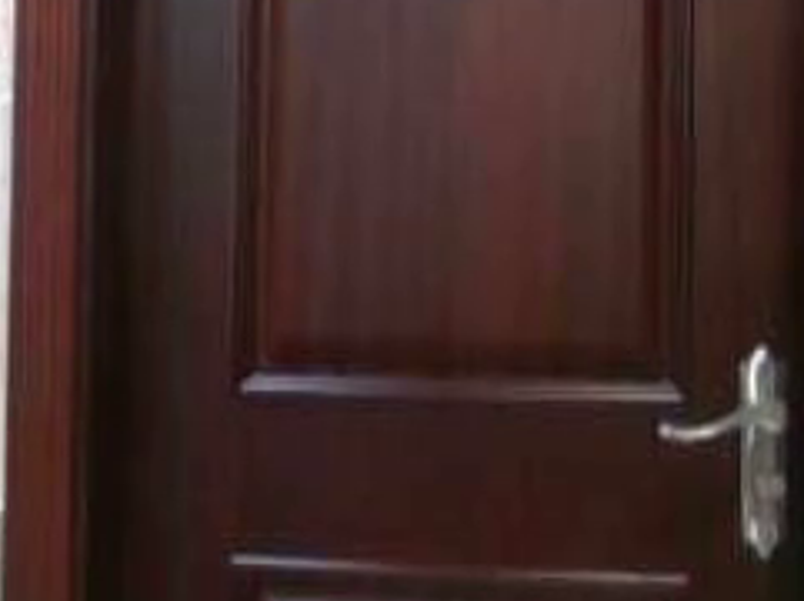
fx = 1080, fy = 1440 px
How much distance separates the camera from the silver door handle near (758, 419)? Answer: ~39.4 in
